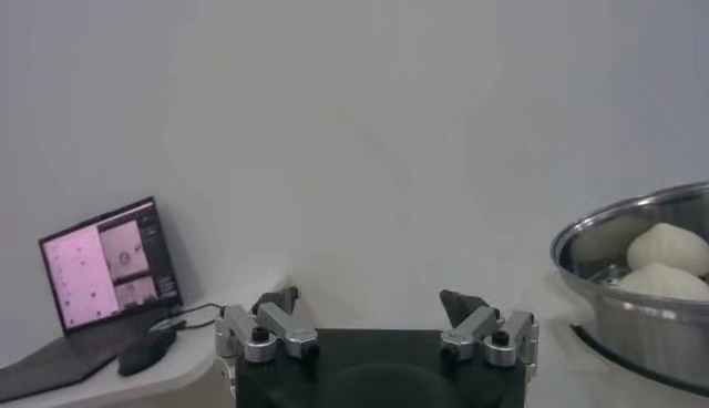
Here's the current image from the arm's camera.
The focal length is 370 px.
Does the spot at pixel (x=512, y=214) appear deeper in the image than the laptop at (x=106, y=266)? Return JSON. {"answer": false}
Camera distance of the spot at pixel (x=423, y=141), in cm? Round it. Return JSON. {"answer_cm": 69}
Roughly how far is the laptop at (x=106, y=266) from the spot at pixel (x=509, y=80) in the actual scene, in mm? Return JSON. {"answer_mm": 954}
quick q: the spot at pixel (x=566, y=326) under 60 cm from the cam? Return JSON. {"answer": true}
